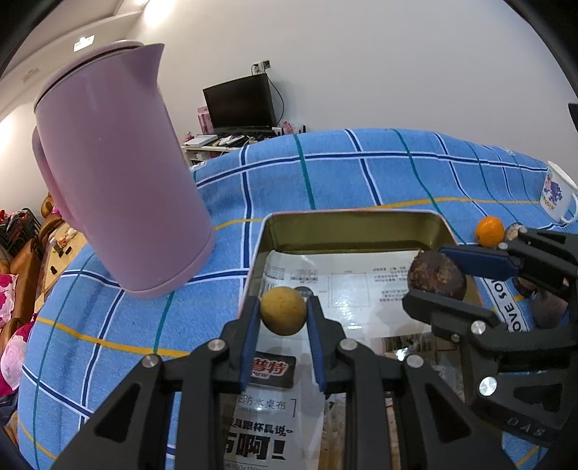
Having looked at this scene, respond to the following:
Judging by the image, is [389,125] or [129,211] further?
[389,125]

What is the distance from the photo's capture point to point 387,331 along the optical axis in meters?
0.14

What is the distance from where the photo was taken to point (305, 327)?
0.15 metres

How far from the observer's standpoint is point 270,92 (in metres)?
1.31

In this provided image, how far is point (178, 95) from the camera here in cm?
200.6

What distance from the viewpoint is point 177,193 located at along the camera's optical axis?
0.17 m

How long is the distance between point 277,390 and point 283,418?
1.9cm

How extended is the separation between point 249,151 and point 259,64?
1588 millimetres

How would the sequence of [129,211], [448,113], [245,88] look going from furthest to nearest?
[245,88] → [448,113] → [129,211]

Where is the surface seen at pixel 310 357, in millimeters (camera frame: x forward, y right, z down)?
(133, 18, 73)

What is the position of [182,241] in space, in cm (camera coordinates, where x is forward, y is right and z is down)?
(18.7, -9.2, -0.6)

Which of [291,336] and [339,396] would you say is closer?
[339,396]

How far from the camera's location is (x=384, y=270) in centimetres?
17.3

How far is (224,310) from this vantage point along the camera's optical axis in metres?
0.17

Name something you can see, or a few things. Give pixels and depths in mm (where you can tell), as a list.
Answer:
- paper-lined metal tray (354,226): 176 mm
- small round tan fruit (283,310): 106 mm
- white mug (558,197)
- tall lilac kettle (116,174): 120 mm

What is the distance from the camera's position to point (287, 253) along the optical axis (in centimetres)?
20.1

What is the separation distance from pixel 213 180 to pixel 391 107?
126.9 cm

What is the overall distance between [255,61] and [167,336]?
189.1cm
